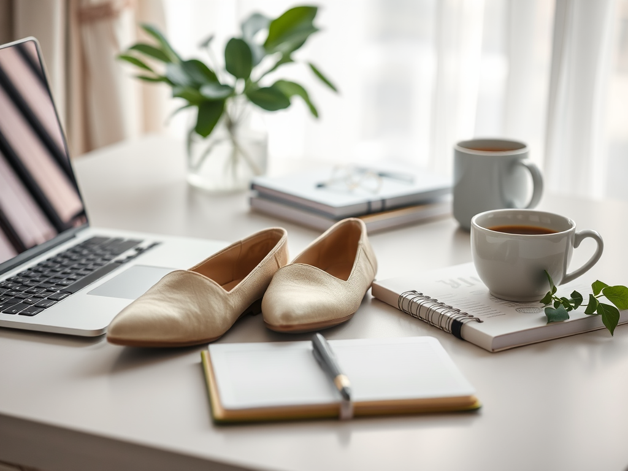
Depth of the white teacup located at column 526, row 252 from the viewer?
0.850 m
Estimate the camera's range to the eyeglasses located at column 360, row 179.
1.211 m
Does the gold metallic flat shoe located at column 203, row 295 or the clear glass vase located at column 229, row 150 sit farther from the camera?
the clear glass vase
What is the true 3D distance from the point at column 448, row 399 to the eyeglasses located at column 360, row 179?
0.519 m
